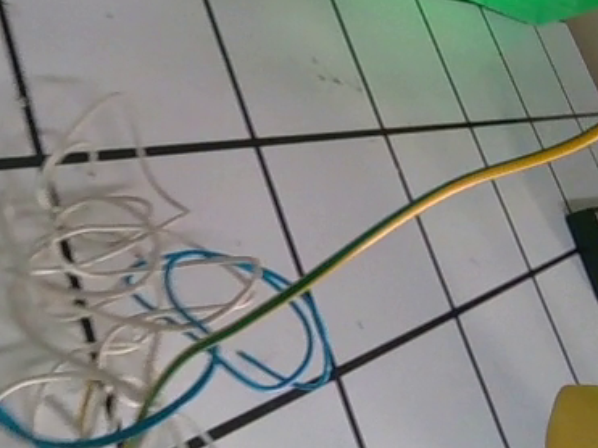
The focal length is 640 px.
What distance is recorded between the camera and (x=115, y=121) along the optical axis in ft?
0.726

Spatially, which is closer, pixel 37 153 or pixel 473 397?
pixel 37 153

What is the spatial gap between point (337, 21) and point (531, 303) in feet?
0.660

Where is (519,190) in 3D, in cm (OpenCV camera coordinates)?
(14.5, -2.3, 44.1)

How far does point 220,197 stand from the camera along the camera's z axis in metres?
0.246

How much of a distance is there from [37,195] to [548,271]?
0.341 meters

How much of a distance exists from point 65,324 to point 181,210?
0.063 m

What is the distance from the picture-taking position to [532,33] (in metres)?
0.570

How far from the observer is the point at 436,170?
1.221 ft

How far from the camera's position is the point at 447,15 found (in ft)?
1.495

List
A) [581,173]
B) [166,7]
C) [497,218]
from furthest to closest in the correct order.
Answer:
1. [581,173]
2. [497,218]
3. [166,7]

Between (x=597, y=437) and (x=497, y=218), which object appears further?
(x=497, y=218)

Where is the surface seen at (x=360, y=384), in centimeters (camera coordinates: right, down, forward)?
(2.4, 6.5, 27.0)

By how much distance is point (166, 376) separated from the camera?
0.582 feet

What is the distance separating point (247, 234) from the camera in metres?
0.251

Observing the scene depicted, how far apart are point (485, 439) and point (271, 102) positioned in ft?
0.619

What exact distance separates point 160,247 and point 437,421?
159mm

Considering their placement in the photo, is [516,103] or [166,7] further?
[516,103]

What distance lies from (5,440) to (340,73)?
241 millimetres

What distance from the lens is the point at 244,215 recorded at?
0.829ft

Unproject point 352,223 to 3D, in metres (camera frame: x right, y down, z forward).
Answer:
(0.024, -0.001, 0.301)

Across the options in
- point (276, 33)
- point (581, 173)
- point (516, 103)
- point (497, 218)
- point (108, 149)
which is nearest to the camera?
point (108, 149)

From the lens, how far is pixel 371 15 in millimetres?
379
